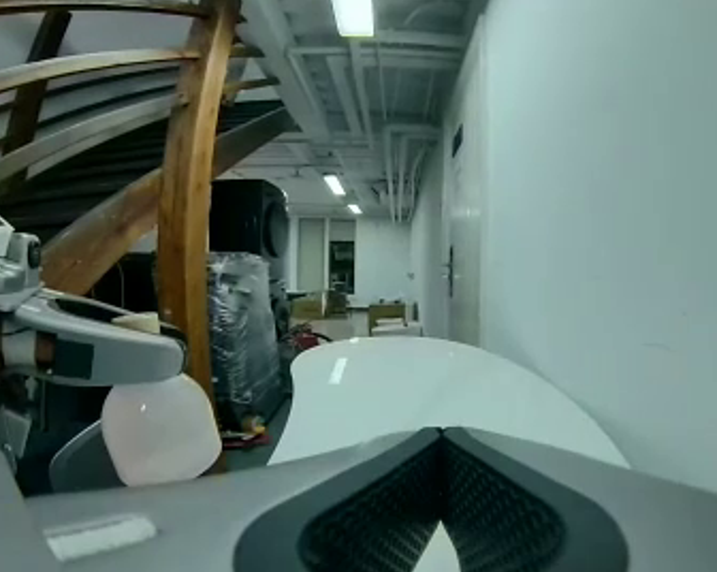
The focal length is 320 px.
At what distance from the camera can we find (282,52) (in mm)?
1733

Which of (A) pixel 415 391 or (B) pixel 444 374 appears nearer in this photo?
(A) pixel 415 391

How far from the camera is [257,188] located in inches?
97.26

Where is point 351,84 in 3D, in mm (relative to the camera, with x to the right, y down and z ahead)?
(-107, -1348, 2014)

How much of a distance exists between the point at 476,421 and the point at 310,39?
7.611 feet

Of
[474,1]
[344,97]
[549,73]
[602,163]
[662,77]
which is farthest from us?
[344,97]

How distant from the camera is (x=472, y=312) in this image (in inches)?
52.93

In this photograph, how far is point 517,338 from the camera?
2.669 feet

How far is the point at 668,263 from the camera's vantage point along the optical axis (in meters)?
0.280

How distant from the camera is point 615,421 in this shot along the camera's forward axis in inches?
14.96

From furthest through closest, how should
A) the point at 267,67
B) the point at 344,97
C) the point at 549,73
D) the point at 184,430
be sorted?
the point at 344,97 → the point at 267,67 → the point at 549,73 → the point at 184,430

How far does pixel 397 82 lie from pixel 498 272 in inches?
67.86

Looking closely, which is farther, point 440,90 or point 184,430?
point 440,90

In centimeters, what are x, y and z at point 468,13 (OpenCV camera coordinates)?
(48.0, -142.3, 131.3)

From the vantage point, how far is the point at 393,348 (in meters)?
0.998

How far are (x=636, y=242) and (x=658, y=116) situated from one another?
18.0 centimetres

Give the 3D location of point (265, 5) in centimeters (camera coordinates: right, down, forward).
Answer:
(-56.0, -140.4, 139.0)

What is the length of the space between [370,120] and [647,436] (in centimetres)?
269.0

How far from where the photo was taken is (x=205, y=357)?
4.505 ft

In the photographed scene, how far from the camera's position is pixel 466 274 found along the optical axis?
146.5 cm

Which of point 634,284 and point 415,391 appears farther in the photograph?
point 415,391

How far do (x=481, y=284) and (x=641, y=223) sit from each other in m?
0.807

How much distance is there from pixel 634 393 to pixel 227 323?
1.746m
